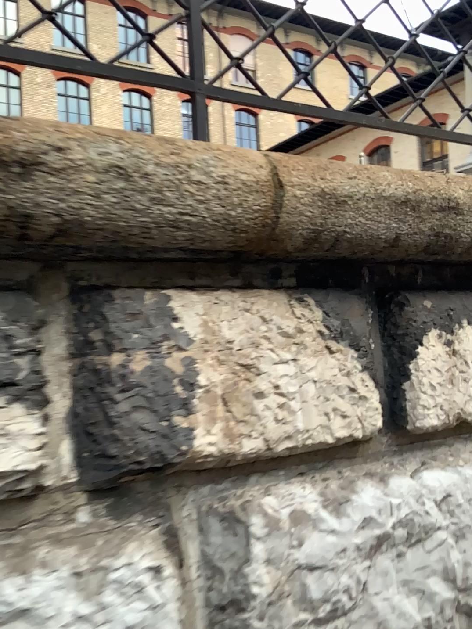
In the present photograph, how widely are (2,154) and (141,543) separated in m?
0.66

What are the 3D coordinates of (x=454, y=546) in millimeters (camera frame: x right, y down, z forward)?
(474, 505, 1504)

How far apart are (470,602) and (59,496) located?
926 mm

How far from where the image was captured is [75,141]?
3.43ft

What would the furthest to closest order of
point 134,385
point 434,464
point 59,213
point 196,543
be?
point 434,464, point 196,543, point 134,385, point 59,213

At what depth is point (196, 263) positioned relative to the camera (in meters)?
1.36

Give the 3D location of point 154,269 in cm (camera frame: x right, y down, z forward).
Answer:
(-15, -8, 132)

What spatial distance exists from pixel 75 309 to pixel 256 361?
0.35 m

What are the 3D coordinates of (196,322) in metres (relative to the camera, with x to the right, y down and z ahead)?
(-0.07, 0.01, 1.28)

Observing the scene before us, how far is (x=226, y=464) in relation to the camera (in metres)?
1.34

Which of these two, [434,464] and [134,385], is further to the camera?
[434,464]

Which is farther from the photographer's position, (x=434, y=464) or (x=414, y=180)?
(x=434, y=464)

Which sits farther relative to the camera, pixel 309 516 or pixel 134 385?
pixel 309 516

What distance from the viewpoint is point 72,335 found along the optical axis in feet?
3.93

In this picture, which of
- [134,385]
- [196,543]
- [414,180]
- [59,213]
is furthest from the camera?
[414,180]

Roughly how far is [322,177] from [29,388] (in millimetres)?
635

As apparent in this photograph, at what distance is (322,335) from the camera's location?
4.73ft

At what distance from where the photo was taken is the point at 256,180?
1.23 metres

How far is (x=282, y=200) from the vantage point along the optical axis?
1253mm

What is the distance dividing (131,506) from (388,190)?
77 cm

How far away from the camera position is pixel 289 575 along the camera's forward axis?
1294 millimetres

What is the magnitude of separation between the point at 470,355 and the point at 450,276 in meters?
0.23

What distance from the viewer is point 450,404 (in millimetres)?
1619
